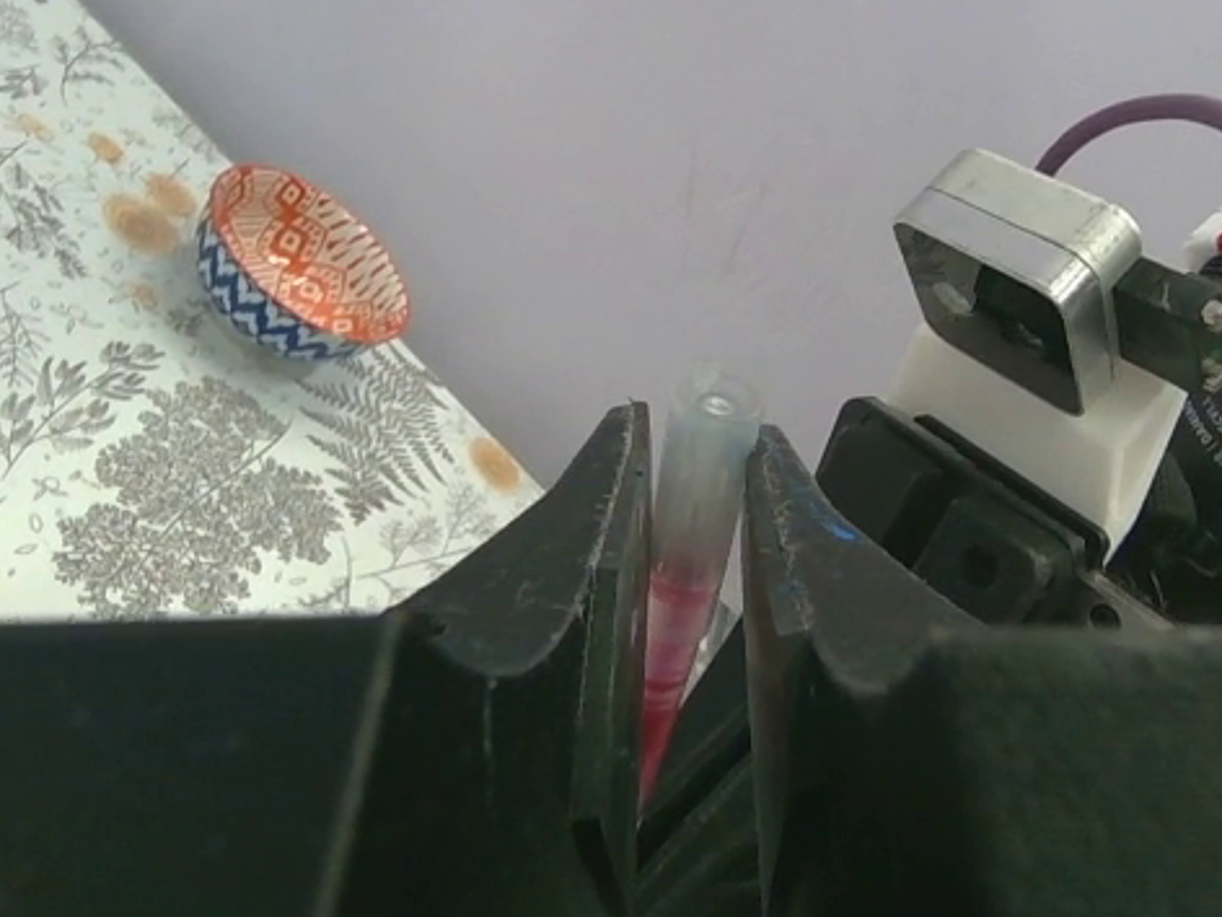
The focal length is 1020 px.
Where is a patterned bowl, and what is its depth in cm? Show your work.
Location: (293, 268)
Endpoints: (210, 198), (376, 343)
Apparent size = √((376 − 210)² + (343 − 198)²) = 220 px
Actual size ≈ 11.3 cm
Distance = focal length × actual size ÷ apparent size = 1020 × 11.3 ÷ 220 = 52.4 cm
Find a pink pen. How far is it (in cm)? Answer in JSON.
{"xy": [713, 423], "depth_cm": 13.1}
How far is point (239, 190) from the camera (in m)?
0.509
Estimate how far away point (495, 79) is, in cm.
64.2
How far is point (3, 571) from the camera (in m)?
0.340
